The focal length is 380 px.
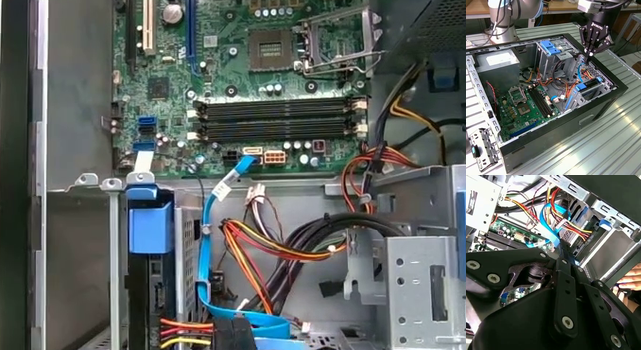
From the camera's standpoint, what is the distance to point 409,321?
0.196 metres

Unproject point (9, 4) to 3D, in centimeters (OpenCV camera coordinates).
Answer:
(-13.4, -10.3, 21.9)

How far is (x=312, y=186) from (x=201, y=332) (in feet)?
0.637

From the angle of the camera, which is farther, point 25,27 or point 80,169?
point 80,169

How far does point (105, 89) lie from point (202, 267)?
202 mm

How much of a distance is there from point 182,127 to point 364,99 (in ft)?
0.558

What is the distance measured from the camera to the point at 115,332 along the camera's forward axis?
0.709 feet

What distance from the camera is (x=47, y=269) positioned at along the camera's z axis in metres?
0.248

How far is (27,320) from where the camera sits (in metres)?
0.203

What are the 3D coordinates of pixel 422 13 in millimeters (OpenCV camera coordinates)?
(125, -107, 258)

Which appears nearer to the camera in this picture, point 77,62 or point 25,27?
point 25,27

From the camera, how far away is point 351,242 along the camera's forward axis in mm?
303

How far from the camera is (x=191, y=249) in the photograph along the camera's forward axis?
26.6cm

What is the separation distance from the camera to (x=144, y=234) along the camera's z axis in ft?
0.711

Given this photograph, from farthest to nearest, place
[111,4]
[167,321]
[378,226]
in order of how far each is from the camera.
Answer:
[111,4], [378,226], [167,321]

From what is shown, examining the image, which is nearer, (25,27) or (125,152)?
(25,27)

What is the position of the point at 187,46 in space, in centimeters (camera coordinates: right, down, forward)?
(-4.4, -12.5, 36.4)

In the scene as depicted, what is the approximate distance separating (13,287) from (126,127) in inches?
7.94

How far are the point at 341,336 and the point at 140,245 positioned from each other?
0.694 feet

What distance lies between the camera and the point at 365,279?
0.299m

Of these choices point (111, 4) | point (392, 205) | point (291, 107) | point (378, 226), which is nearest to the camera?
point (378, 226)

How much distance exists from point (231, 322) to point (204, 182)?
0.218 metres

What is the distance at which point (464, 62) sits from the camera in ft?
1.139
